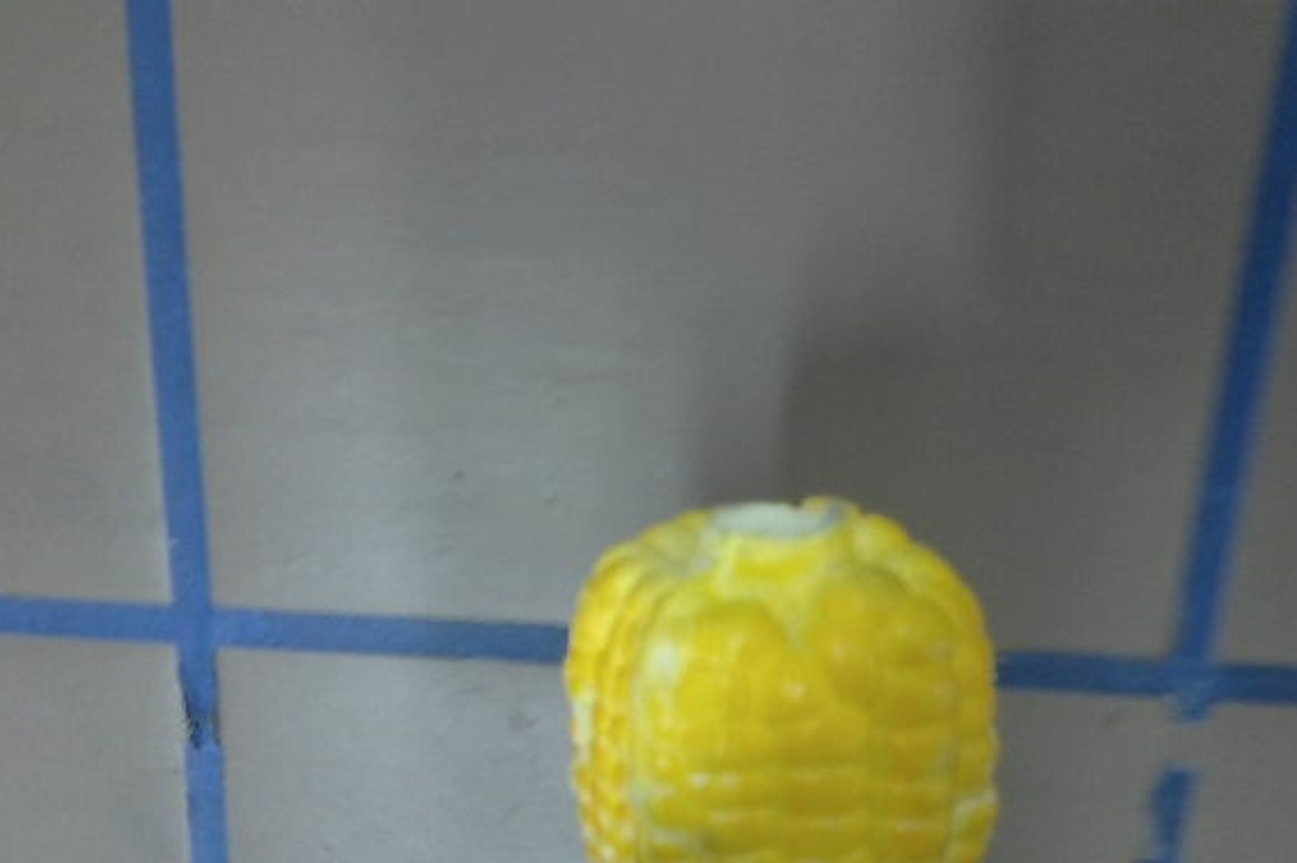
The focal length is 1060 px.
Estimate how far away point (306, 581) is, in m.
0.265
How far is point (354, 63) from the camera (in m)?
0.233
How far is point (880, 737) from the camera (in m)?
0.118
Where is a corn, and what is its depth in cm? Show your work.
Position in the image: (783, 666)
Edge pixels: (579, 809), (992, 794)
Apparent size = √((992 - 579)² + (809 - 794)²) = 413 px
Physical size ≈ 4.9 cm
Distance from the camera = focal length · physical size / apparent size = 1060 · 4.9 / 413 = 12.6 cm
